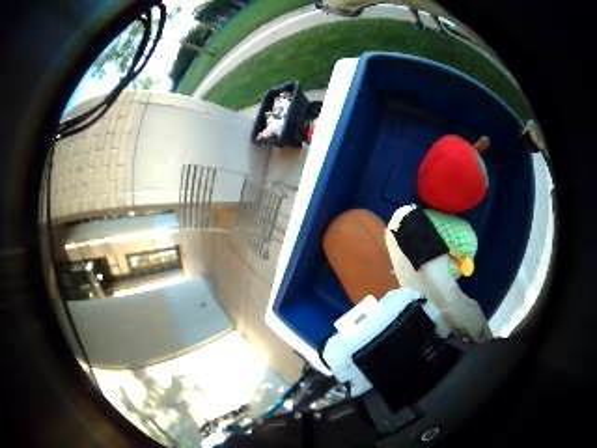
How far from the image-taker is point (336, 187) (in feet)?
0.512

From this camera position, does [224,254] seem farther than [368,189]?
Yes

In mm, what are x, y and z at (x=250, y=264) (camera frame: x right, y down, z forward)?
(-618, 582, 1785)

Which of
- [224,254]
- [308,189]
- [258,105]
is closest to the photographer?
[308,189]

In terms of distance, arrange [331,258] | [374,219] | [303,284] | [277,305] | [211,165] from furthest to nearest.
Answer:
1. [211,165]
2. [303,284]
3. [277,305]
4. [331,258]
5. [374,219]

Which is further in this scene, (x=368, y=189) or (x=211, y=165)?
(x=211, y=165)

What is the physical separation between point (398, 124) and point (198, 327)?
13.023 ft

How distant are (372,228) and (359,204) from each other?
0.078 metres

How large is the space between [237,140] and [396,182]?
4.234 feet

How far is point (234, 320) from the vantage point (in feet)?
8.060

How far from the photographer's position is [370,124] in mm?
156

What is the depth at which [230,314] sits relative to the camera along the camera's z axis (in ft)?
8.283

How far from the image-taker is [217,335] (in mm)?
2212

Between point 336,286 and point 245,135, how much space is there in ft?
4.430

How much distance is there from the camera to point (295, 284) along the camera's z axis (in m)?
0.196

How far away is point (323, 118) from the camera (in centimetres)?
23.0

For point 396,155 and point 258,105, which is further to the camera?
point 258,105

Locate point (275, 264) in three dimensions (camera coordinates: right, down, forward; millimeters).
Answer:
(-243, 477, 1496)

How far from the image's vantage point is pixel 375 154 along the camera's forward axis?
181 millimetres

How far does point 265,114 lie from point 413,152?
1286 mm

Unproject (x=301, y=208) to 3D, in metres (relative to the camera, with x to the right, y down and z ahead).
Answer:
(0.007, -0.024, 0.274)

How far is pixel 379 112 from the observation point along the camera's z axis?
0.163 metres

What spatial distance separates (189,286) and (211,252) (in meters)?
1.779
